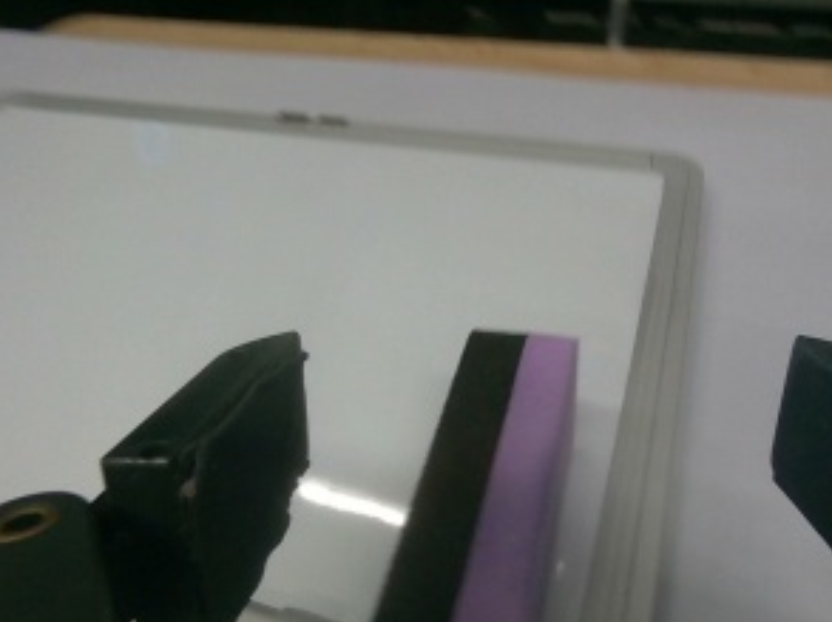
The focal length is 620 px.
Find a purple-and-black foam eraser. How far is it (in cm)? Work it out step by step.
Location: (464, 592)
Edges: (415, 498), (552, 522)
Size in the image = √((552 - 415)² + (522 - 498)²) = 139 px
Real size ≈ 2.9 cm
Distance = focal length · real size / size in the image = 620 · 2.9 / 139 = 12.9 cm
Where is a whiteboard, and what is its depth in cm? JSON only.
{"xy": [115, 237], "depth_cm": 28.9}
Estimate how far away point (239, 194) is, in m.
0.307
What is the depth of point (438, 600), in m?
0.117
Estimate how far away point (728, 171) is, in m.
0.306
